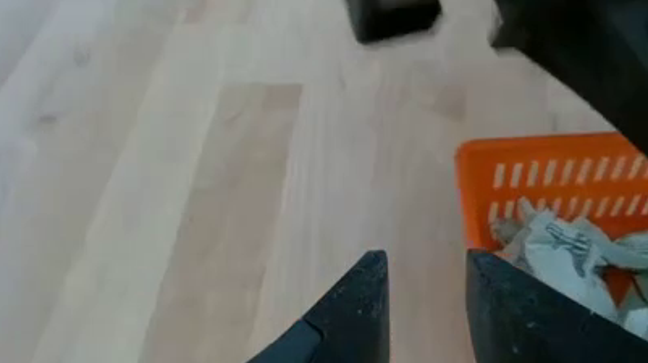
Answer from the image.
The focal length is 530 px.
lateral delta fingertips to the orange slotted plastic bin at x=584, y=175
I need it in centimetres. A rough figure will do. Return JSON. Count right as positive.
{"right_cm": 8}
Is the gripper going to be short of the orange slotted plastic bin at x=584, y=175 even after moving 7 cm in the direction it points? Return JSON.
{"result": true}
